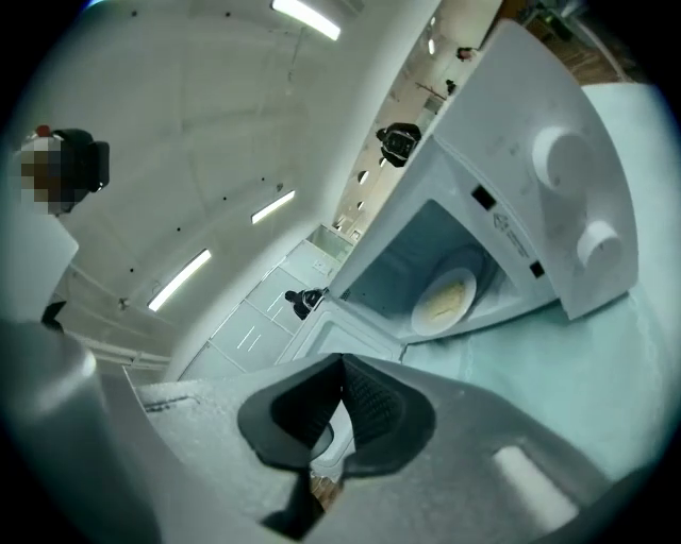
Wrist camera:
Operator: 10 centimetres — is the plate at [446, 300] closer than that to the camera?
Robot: no
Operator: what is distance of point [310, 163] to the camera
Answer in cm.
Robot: Maybe 365.6 centimetres.
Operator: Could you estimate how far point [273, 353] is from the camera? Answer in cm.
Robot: Roughly 275.9 centimetres from the viewpoint.
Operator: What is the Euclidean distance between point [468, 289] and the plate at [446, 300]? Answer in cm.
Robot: Just about 4.7 centimetres.
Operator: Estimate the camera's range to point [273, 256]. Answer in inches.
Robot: Approximately 149.4 inches.
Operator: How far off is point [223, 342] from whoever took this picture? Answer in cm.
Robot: 255.5 centimetres or so.
